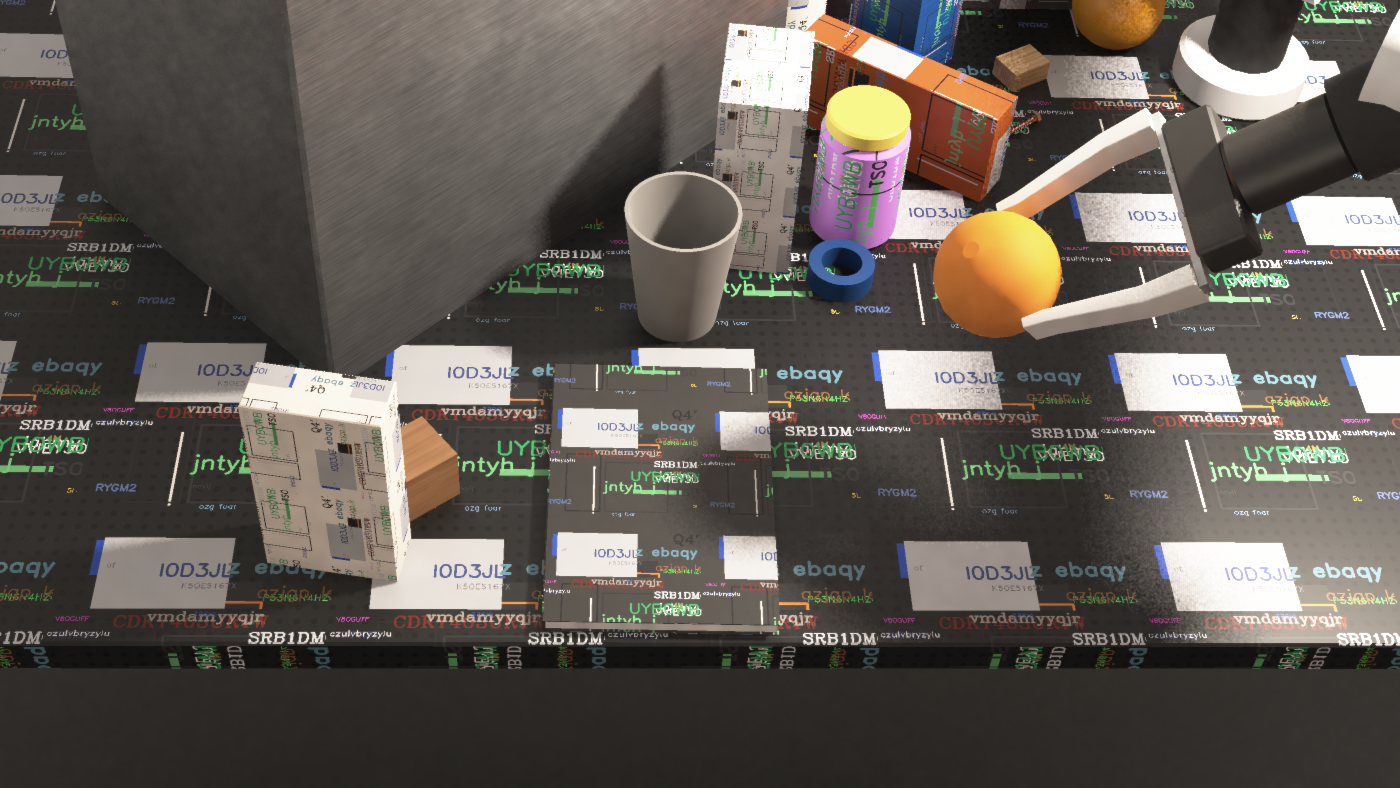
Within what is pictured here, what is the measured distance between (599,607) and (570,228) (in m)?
0.372

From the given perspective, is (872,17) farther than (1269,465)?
Yes

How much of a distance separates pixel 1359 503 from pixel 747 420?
0.446m

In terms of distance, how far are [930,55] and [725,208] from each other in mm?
345

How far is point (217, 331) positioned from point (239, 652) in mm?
286

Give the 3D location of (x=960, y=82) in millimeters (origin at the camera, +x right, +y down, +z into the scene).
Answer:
(210, -251, 1539)

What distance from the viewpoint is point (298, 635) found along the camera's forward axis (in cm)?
125.7

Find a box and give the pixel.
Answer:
[327,470]

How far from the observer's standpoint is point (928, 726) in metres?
2.114

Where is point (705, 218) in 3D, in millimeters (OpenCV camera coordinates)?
(4, -132, 1440)

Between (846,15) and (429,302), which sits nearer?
(429,302)

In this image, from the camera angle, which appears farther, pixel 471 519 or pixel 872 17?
pixel 872 17

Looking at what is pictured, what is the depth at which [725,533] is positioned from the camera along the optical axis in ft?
4.322

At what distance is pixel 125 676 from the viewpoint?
2102mm

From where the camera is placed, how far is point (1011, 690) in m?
2.152

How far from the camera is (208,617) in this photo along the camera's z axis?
126.3 cm

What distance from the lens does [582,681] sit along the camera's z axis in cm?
212.9

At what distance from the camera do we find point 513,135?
1394 mm
